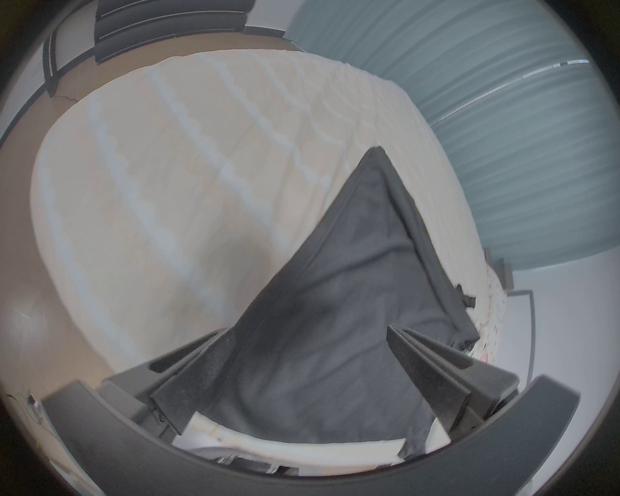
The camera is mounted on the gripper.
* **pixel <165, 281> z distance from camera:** 9.5 centimetres
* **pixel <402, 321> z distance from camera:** 19.9 centimetres
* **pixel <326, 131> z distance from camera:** 20.8 centimetres
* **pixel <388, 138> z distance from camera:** 31.5 centimetres
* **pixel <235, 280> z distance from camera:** 12.1 centimetres
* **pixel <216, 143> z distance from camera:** 12.9 centimetres
